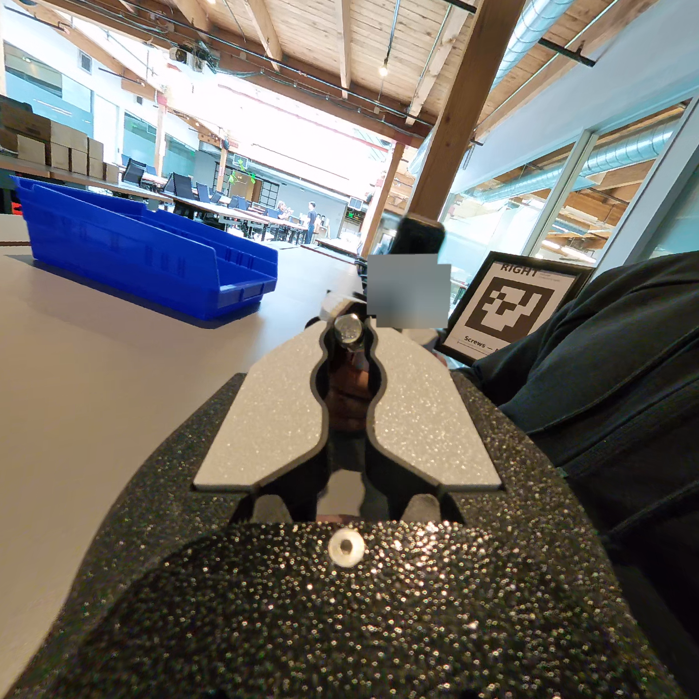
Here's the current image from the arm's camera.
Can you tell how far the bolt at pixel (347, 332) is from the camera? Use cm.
13.0 centimetres
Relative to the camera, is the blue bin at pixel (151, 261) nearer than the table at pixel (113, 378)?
no
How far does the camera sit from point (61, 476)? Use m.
0.162 metres
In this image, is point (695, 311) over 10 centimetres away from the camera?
yes
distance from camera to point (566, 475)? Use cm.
21.1 centimetres
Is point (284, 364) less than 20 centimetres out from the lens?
yes
